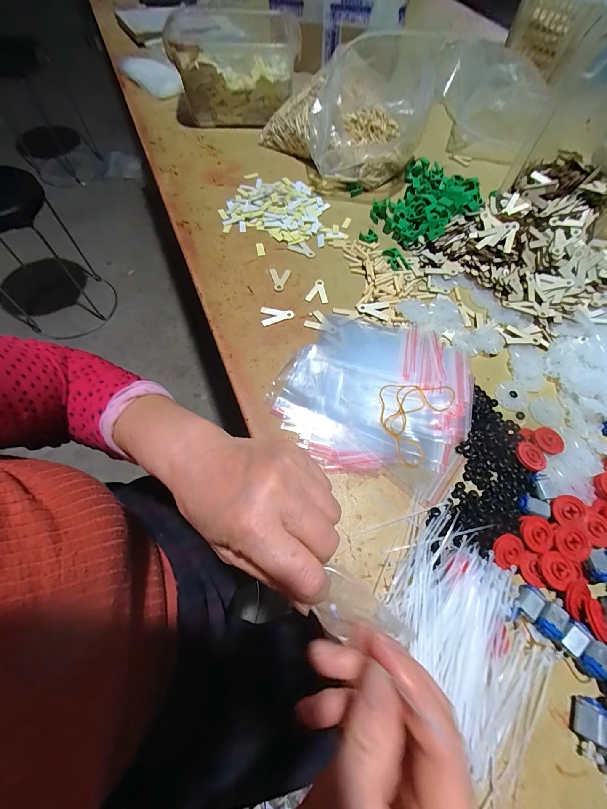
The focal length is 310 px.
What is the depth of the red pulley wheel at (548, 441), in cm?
35.8
